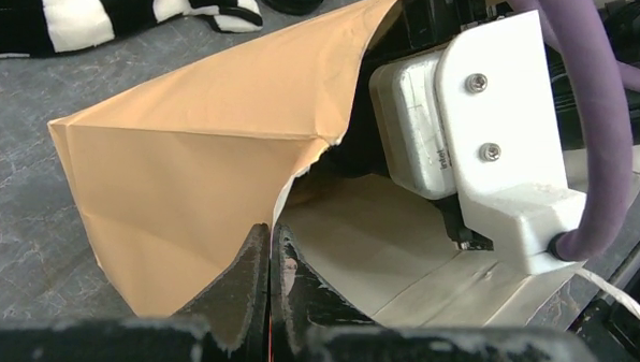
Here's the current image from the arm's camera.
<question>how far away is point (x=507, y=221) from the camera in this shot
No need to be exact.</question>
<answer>approximately 12 centimeters</answer>
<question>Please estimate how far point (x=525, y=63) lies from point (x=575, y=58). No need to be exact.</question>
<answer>approximately 4 centimeters</answer>
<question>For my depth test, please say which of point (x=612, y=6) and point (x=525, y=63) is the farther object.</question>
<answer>point (x=612, y=6)</answer>
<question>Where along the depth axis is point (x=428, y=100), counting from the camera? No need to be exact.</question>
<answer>approximately 13 centimeters</answer>
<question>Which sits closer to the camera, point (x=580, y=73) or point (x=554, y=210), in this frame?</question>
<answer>point (x=580, y=73)</answer>
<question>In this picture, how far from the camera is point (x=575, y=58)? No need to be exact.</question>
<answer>approximately 9 centimeters</answer>
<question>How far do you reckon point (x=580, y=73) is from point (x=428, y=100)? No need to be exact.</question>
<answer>approximately 5 centimeters</answer>
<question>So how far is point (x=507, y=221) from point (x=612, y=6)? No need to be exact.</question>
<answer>approximately 12 centimeters</answer>
